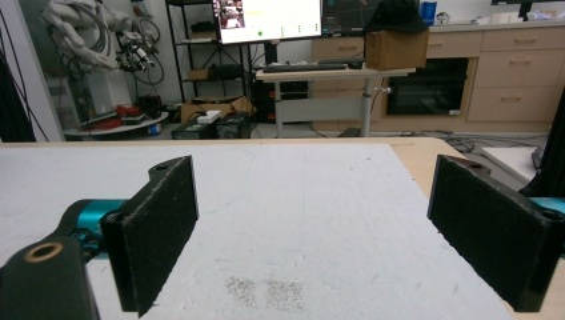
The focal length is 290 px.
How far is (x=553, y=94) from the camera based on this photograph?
7.669 feet

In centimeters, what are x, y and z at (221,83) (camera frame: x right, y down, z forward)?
(-70.5, -89.3, 339.1)

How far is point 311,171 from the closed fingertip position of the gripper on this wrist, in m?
0.251

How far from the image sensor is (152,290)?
7.0 centimetres

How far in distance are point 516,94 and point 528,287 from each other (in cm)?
306.4

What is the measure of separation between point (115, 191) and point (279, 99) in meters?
1.652

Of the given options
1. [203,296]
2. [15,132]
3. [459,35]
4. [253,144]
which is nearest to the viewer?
[203,296]

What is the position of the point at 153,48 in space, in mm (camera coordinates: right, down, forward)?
(-1401, -1212, 3149)

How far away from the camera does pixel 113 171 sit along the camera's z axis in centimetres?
39.7

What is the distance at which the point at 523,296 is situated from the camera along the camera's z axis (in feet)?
0.216

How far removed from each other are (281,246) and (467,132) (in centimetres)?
289.5

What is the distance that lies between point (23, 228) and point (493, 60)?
3007mm

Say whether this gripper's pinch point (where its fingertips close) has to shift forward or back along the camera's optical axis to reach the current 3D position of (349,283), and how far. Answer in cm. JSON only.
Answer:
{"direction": "forward", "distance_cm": 8.1}

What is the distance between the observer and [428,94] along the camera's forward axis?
8.423 ft

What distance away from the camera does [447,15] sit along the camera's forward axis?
2.539 meters

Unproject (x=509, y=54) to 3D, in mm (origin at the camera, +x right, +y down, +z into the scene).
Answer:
(1835, -852, 2317)

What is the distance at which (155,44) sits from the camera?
335.8 centimetres

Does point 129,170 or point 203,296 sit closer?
point 203,296

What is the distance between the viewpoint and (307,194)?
1.014 ft

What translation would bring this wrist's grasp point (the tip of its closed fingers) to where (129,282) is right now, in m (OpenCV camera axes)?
(-0.042, 0.020, -0.050)

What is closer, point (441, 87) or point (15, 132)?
point (15, 132)

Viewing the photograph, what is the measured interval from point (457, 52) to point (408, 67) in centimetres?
129.3

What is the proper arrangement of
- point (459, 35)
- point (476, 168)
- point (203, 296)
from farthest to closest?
point (459, 35)
point (203, 296)
point (476, 168)

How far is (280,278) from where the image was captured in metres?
0.201

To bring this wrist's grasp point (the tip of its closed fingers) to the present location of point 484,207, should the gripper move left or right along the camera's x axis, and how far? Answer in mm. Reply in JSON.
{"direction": "right", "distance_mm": 45}

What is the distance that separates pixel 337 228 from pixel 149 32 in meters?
3.697

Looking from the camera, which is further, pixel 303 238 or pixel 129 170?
pixel 129 170
